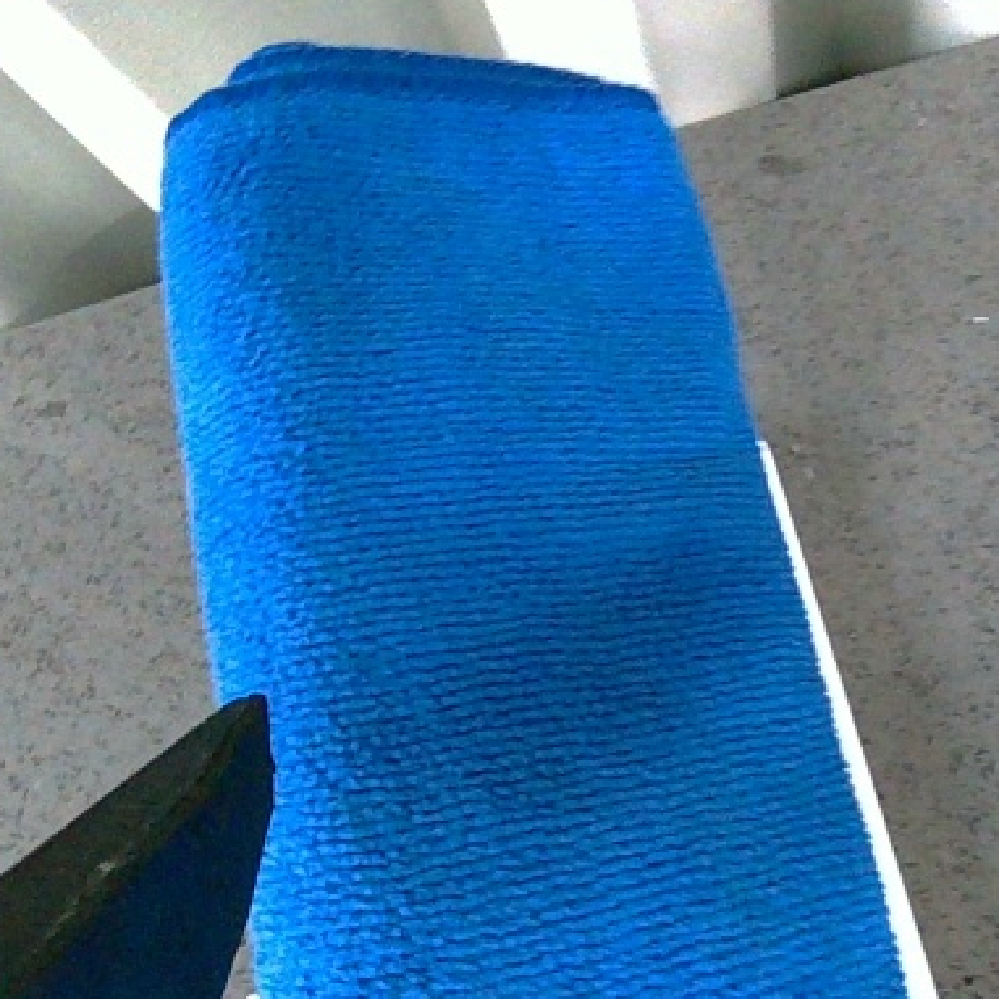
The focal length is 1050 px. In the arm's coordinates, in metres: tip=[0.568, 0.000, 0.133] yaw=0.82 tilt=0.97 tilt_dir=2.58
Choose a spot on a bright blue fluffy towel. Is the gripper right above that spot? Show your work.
Bright blue fluffy towel: at (486, 612)
Spot straight below the gripper: (745, 832)
Error right in the image ≈ -0.036 m
Error up in the image ≈ 0.030 m
Image right, in the arm's axes = (cos(yaw), sin(yaw)) = (cos(0.82), sin(0.82)) = (0.682, 0.731)
Image up, in the arm's axes = (-sin(yaw), cos(yaw)) = (-0.731, 0.682)
Move = error right · image right + error up · image up = -0.036 · (0.682, 0.731) + 0.030 · (-0.731, 0.682) = (-0.046, -0.006) m
Target = tip + move = (0.568, 0.000) + (-0.046, -0.006) = (0.522, -0.006) m
Distance to move = √((-0.046)² + (-0.006)²) = 0.046 m
Lined up (within 0.02 m)? 0.046 ≥ 0.02, so no
